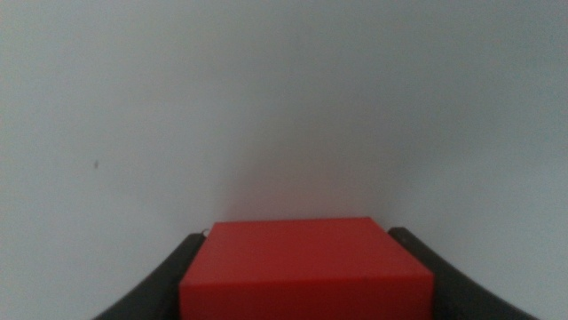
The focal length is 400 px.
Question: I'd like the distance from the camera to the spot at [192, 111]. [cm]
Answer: 13 centimetres

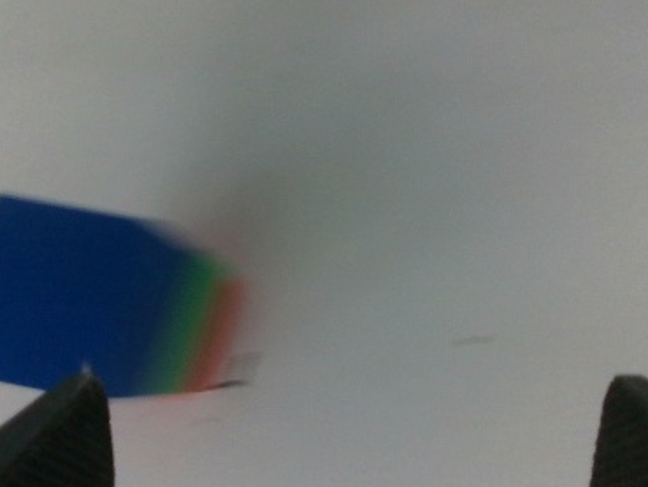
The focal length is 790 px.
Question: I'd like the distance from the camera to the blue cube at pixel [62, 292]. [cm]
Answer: 24 centimetres

